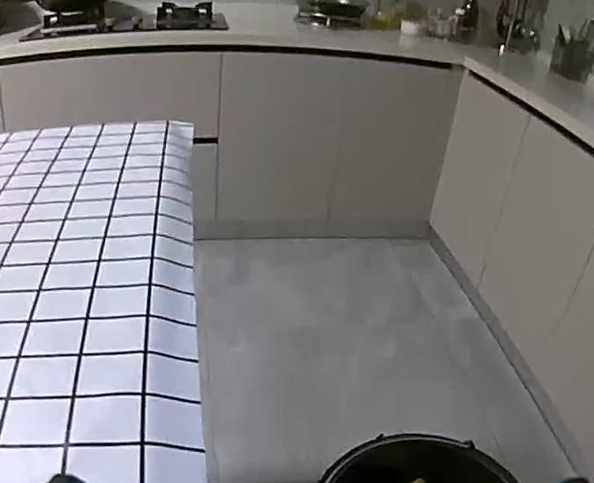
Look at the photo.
Operator: What's the camera depth reading for the surface at (477, 390) in meters? Digits only.
Robot: 1.50
Operator: In terms of distance to the camera, which is greater: the surface at (286, 72) or the surface at (205, 385)?
Robot: surface at (286, 72)
Operator: depth from camera for the surface at (129, 264)
Answer in meters. Digits only.
Robot: 0.43
Operator: Tell me the distance from the camera to the surface at (104, 260). Answer in meters. Digits only.
Robot: 0.43
Operator: Find the depth of the surface at (199, 154). Answer in meters. Digits only.
Robot: 1.87
Operator: Looking at this photo, what's the depth of the surface at (265, 85) in meters? Digits only.
Robot: 1.76
Operator: Measure the surface at (104, 260) to the surface at (265, 85), straight line. Answer in meters. Digits only.
Robot: 1.44
